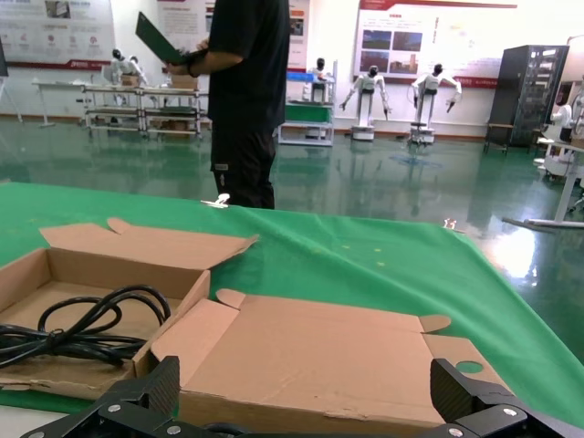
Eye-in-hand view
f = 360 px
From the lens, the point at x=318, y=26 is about 569 centimetres away.
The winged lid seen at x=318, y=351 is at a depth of 39 centimetres.
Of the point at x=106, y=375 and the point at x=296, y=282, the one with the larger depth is the point at x=296, y=282.
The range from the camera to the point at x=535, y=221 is 301 centimetres.
